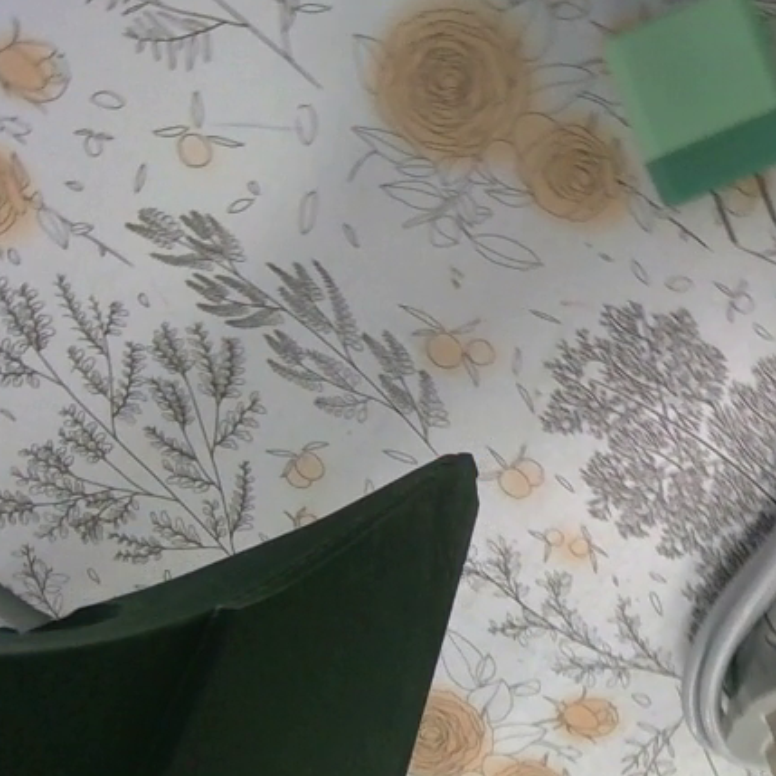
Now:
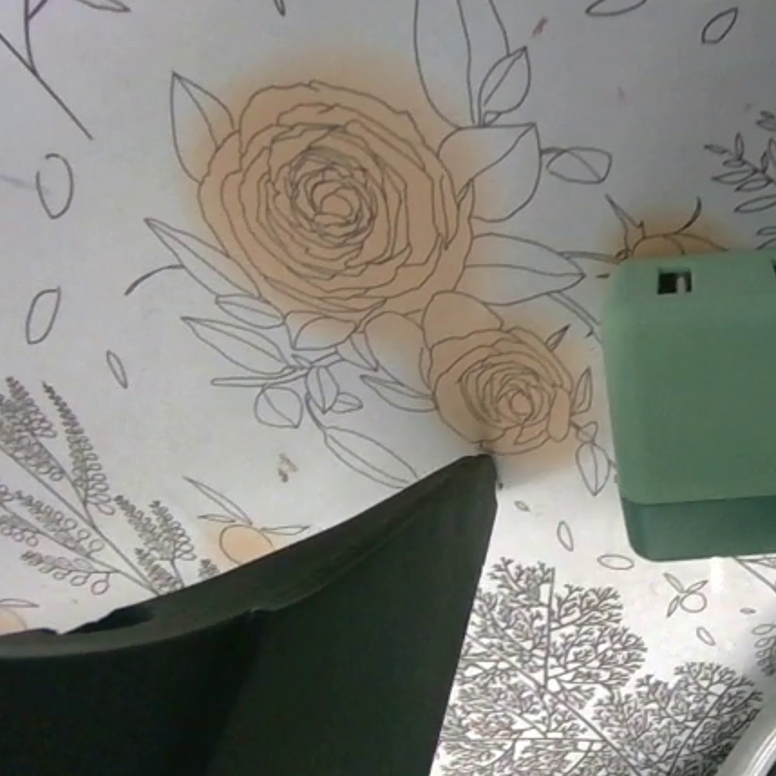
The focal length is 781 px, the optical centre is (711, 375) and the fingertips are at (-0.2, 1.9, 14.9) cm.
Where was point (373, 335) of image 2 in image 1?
[487, 160]
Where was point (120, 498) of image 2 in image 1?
[364, 335]
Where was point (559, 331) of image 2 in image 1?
[591, 118]
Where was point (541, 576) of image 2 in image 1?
[634, 313]
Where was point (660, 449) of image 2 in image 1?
[655, 115]
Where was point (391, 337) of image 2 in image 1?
[498, 157]
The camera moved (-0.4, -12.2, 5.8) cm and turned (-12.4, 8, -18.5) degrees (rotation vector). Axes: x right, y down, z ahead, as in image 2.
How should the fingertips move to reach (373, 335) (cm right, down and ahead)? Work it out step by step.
Match in image 1: (487, 160)
Lens distortion: small
Without the rotation = (487, 160) rotated by (12.4, -8, 18.5) degrees = (459, -141)
Shift in y = -141 - 335 = -476 px
Pixels from centre = -141 - 375 = -516 px
Depth = (focal length * move down - pixels from centre * move ahead) / shift = (781 * (-12.2) - (-516) * 5.8) / (-476) = (-9528.2 - (-2992.8)) / (-476) = -6535.4 / (-476) = 13.7 cm
Right of the camera = (x - centre x) * depth / focal length = (373 - 711) * 13.7 / 781 = -5.9 cm
Down from the camera = (y - centre y) * depth / focal length = (335 - 375) * 13.7 / 781 = -0.7 cm
Offset = (right, down, depth) - fingertips = (-5.9, -0.7, 13.7) - (-0.2, 1.9, 14.9) = (-5.7, -2.6, -1.2) cm
Would closing now pinch that exact spot? no
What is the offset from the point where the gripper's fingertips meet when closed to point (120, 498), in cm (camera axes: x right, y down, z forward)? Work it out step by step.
Match in image 1: (364, 335)
Lens distortion: small
Without the rotation = (364, 335) rotated by (12.4, -8, 18.5) degrees = (267, 10)
Shift in y = 10 - 498 = -488 px
Pixels from centre = 10 - 375 = -365 px
Depth = (focal length * move down - pixels from centre * move ahead) / shift = (781 * (-12.2) - (-365) * 5.8) / (-488) = (-9528.2 - (-2117)) / (-488) = -7411.2 / (-488) = 15.2 cm
Right of the camera: about -11.7 cm
Down from the camera: about 2.4 cm
Offset = (right, down, depth) - fingertips = (-11.7, 2.4, 15.2) - (-0.2, 1.9, 14.9) = (-11.5, 0.5, 0.3) cm
Would closing now pinch that exact spot? no
